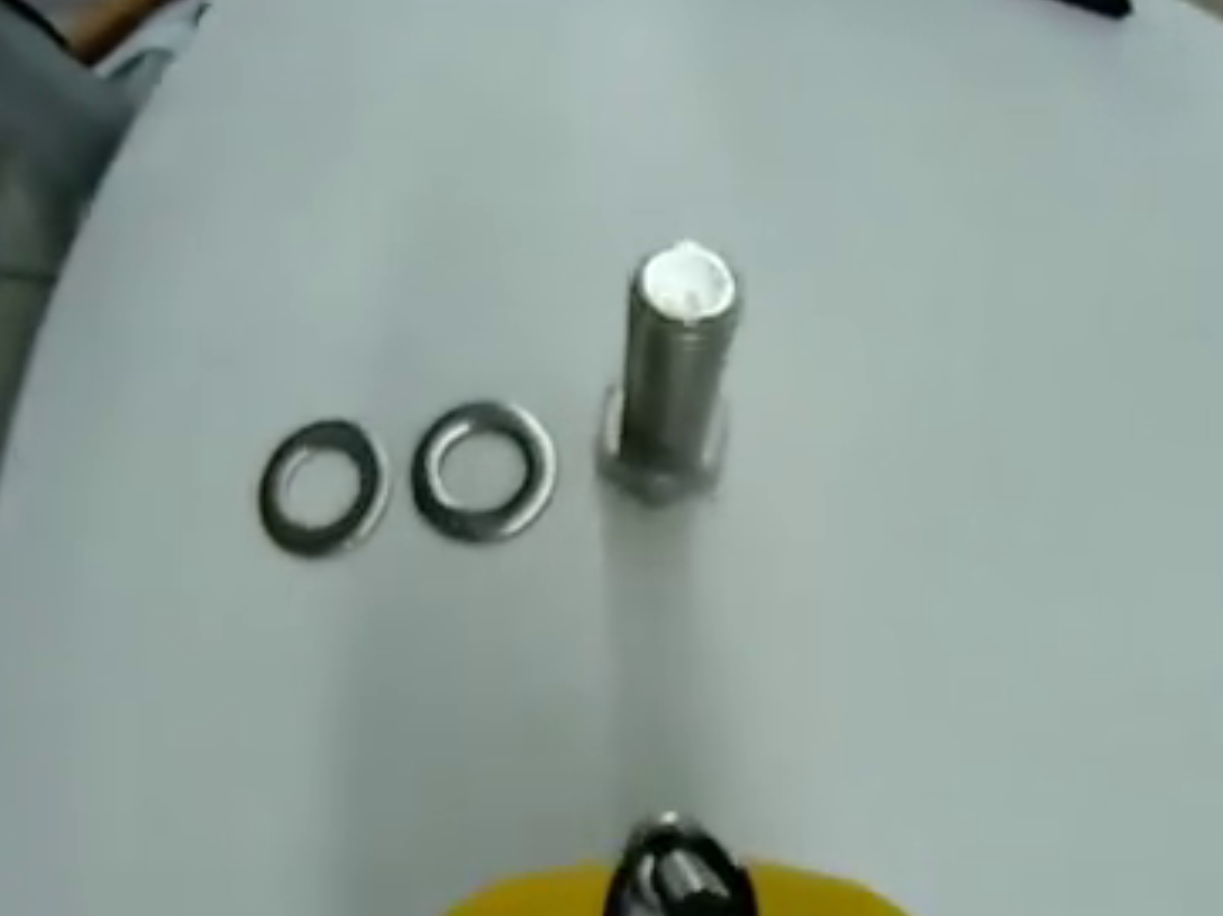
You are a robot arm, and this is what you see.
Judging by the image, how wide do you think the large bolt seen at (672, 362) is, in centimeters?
1.8 centimeters
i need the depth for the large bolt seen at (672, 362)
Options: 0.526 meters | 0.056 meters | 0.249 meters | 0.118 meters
0.118 meters
